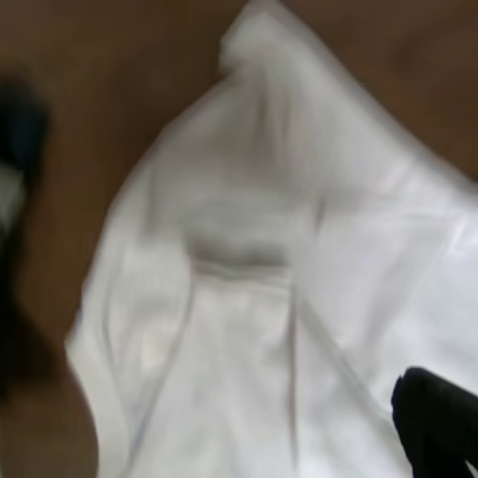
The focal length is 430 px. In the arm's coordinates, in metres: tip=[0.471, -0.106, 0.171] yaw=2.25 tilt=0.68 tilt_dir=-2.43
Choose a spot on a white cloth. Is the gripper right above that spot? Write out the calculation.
White cloth: pixel (312, 266)
Going straight down, the gripper lands at: (194, 355)
Offset right in the image ≈ 0.078 m
Offset up in the image ≈ 0.058 m
Image right, in the arm's axes = (cos(yaw), sin(yaw)) = (cos(2.25), sin(2.25)) = (-0.628, 0.778)
Image up, in the arm's axes = (-sin(yaw), cos(yaw)) = (-0.778, -0.628)
Move = offset right × image right + offset up × image up = 0.078 × (-0.628, 0.778) + 0.058 × (-0.778, -0.628) = (-0.094, 0.024) m
Target = tip + move = (0.471, -0.106) + (-0.094, 0.024) = (0.377, -0.082) m
Distance to move = √((-0.094)² + 0.024²) = 0.097 m
Lined up (within 0.02 m)? 0.097 ≥ 0.02, so no
